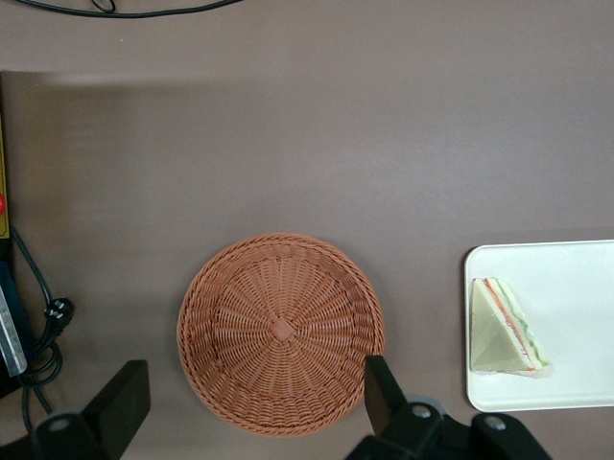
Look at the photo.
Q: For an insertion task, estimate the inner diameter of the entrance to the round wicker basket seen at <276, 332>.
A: 272 mm
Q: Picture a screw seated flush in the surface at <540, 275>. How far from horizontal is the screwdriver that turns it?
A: 89 degrees
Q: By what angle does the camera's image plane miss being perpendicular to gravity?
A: 1 degree
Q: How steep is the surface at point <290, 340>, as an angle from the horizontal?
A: 1 degree
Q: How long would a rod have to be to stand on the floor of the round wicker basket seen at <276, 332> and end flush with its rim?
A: 44 mm
